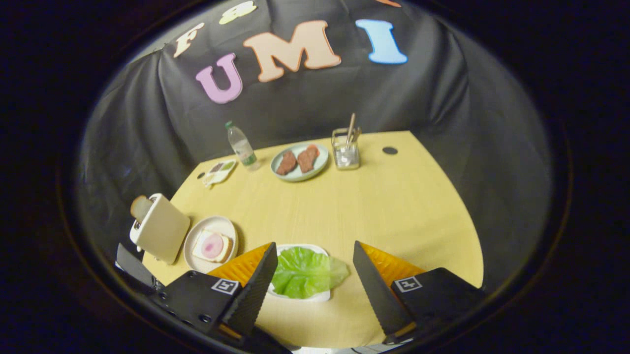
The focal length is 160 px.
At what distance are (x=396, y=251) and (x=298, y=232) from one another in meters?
0.23

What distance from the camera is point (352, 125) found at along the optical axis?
1.545 feet

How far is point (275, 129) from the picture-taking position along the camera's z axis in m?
0.73

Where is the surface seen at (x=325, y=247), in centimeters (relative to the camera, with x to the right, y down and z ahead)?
(1.4, 15.5, 31.6)

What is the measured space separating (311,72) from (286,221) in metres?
0.64

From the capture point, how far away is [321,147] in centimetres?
58.3

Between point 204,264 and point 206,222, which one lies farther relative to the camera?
point 206,222

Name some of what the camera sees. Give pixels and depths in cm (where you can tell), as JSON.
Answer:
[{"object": "pale green plate", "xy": [300, 162], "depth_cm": 53.9}, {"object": "wooden table", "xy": [374, 211], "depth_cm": 36.4}, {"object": "small packet", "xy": [220, 171], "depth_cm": 63.1}, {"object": "glass holder", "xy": [345, 149]}, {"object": "round white plate", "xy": [216, 228], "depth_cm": 38.7}, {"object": "green leaf", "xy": [306, 271], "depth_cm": 26.9}]

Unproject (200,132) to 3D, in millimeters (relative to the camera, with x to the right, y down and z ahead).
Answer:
(-722, -361, 743)

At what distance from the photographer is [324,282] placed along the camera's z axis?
0.799ft

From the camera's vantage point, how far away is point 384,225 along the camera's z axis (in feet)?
1.08

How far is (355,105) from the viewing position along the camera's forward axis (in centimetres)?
60.7

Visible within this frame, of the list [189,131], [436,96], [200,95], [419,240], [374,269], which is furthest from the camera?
[189,131]

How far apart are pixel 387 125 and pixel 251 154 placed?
23.21 inches

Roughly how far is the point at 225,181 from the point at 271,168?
239mm

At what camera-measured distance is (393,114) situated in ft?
1.92

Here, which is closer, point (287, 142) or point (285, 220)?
point (285, 220)

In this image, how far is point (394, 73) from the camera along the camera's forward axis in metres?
0.45
